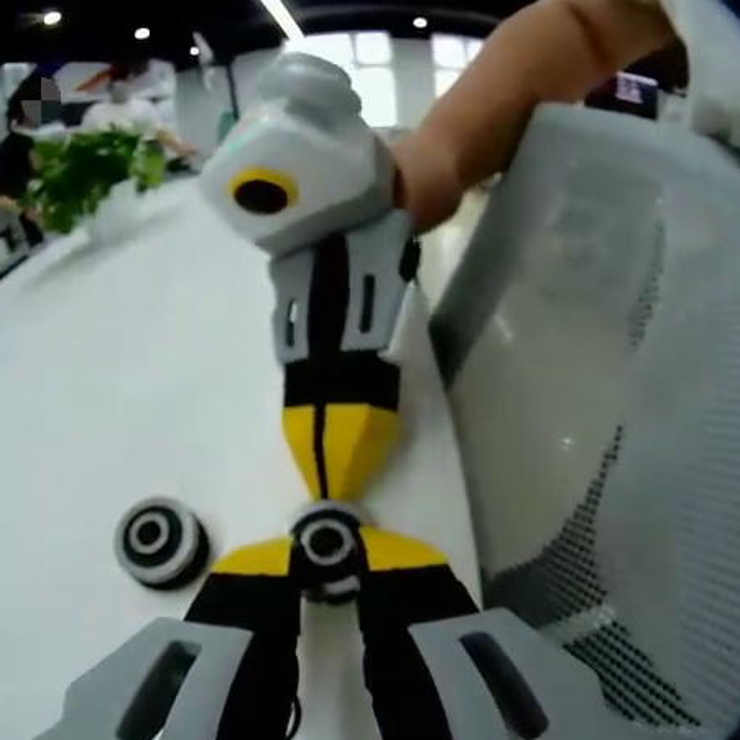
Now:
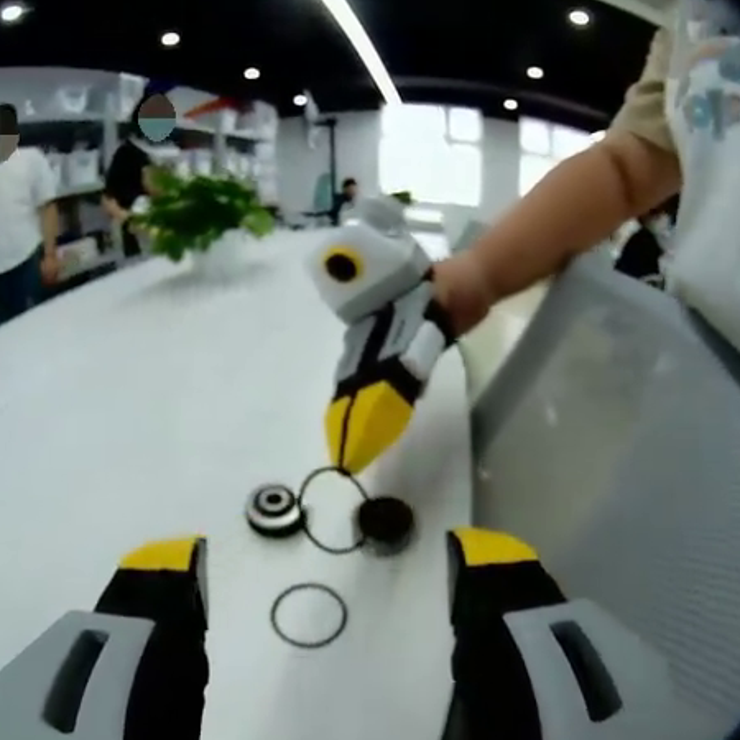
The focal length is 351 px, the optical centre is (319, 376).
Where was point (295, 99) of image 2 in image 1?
[191, 50]
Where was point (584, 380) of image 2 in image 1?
[596, 263]
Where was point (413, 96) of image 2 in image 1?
[316, 27]
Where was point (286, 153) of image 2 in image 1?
[187, 106]
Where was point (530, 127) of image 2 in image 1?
[443, 43]
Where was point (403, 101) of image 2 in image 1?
[305, 33]
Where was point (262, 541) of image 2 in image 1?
[156, 594]
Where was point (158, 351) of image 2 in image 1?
[43, 338]
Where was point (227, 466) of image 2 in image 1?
[105, 477]
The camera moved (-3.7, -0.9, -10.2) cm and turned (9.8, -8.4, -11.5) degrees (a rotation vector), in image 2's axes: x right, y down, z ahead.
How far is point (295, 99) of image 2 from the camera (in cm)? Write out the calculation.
Match in image 1: (191, 50)
Lens distortion: too large to triangulate
Depth ≈ 368.4 cm
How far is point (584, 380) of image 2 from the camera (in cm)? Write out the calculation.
Match in image 1: (596, 263)
Lens distortion: too large to triangulate
Depth ≈ 22.2 cm
